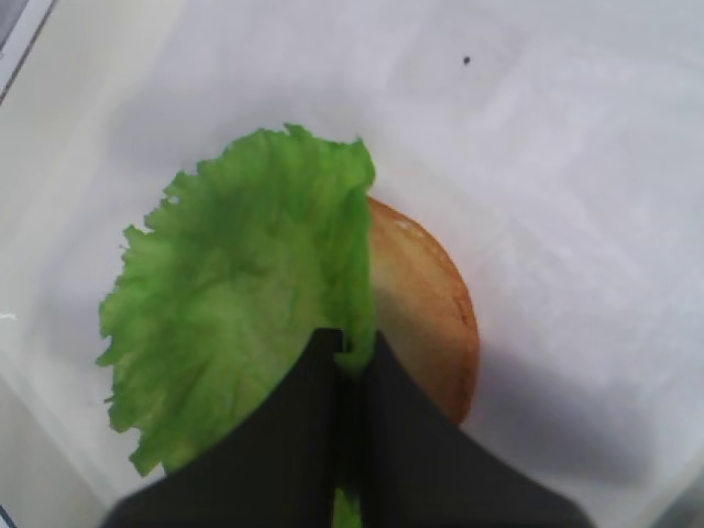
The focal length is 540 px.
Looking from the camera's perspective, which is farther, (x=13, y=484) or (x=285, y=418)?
(x=13, y=484)

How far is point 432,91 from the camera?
6.17 inches

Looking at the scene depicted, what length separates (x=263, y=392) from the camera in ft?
0.49

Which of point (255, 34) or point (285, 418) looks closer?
point (285, 418)

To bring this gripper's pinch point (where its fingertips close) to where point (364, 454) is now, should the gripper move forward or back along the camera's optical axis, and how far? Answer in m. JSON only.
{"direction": "back", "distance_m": 0.029}

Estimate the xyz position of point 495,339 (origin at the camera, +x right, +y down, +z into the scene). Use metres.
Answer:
(0.038, 0.025, 0.147)

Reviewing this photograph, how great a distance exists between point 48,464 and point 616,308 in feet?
0.65

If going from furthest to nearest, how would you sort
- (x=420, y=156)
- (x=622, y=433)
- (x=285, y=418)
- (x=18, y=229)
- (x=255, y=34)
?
(x=18, y=229) > (x=255, y=34) > (x=420, y=156) > (x=622, y=433) > (x=285, y=418)

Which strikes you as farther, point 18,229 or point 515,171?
point 18,229

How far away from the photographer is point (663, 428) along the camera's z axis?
13.2 cm

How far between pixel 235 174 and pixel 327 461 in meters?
0.11

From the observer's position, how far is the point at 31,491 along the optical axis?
187 mm

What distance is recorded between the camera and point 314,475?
0.212ft

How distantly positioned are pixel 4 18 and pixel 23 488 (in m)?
0.19

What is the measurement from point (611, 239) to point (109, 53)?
0.584ft

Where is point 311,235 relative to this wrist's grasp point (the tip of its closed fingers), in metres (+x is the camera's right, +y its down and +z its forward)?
(-0.011, -0.028, 0.025)

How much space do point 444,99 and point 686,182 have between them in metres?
0.07

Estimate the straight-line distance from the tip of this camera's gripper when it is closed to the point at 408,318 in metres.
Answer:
0.02

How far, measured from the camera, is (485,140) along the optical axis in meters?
0.15

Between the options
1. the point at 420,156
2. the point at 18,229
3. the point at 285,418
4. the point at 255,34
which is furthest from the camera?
the point at 18,229

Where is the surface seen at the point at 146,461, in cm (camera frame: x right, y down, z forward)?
(-6.2, 6.3, 16.0)

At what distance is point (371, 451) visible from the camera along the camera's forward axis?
0.08 metres

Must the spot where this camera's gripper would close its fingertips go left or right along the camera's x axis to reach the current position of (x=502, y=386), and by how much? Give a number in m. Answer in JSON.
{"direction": "right", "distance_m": 0.040}

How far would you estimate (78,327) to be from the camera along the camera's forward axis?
7.96 inches

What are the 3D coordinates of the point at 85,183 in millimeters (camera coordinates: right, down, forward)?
(-102, -24, 204)

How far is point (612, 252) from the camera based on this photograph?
0.14m
